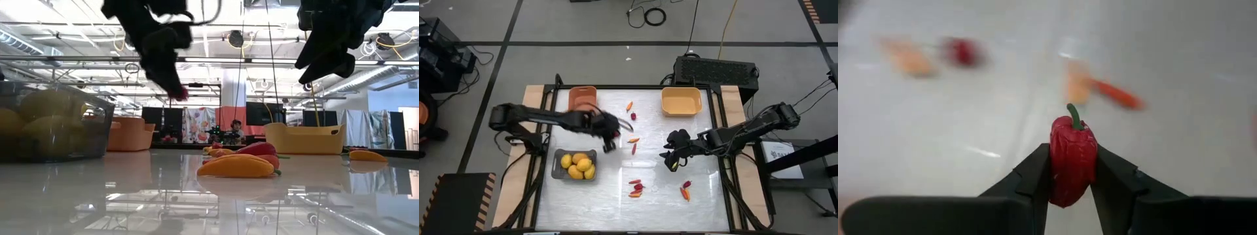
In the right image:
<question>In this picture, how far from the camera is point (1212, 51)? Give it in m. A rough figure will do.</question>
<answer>roughly 0.24 m</answer>
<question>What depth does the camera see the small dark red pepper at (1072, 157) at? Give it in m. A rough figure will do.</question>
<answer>roughly 0.09 m</answer>
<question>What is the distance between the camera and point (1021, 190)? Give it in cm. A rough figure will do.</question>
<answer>roughly 6 cm</answer>
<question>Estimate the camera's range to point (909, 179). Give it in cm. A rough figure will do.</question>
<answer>roughly 22 cm</answer>
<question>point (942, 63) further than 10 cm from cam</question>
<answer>yep</answer>
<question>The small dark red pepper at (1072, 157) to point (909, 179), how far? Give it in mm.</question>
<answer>roughly 207 mm</answer>
